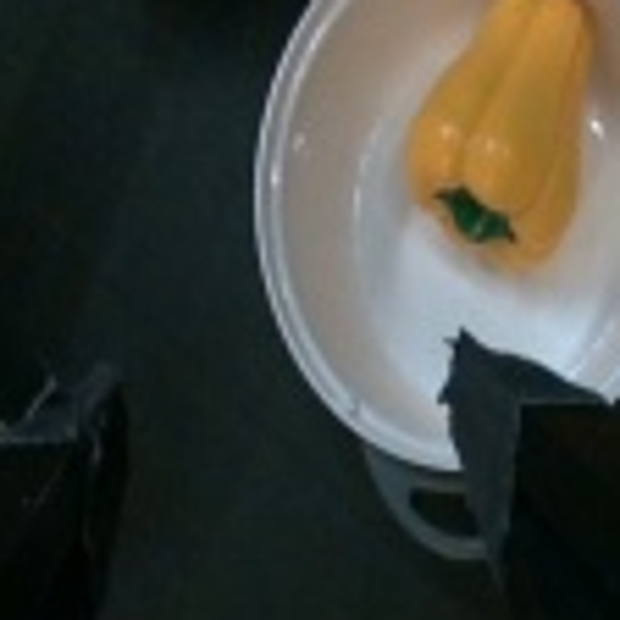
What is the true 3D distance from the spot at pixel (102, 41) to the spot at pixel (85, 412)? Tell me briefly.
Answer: Estimated: 239 millimetres.
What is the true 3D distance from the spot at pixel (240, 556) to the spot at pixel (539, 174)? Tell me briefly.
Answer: Estimated: 138 millimetres.
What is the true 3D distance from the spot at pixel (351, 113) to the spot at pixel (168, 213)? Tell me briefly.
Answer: Estimated: 85 millimetres.
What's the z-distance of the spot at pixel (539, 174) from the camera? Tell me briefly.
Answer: About 236 millimetres from the camera.
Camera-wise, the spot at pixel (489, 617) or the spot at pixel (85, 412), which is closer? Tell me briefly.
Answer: The spot at pixel (85, 412), I think.
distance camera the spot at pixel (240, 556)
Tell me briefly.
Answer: Its depth is about 298 millimetres.
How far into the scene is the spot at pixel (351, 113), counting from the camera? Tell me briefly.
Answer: The spot at pixel (351, 113) sits about 269 millimetres away.
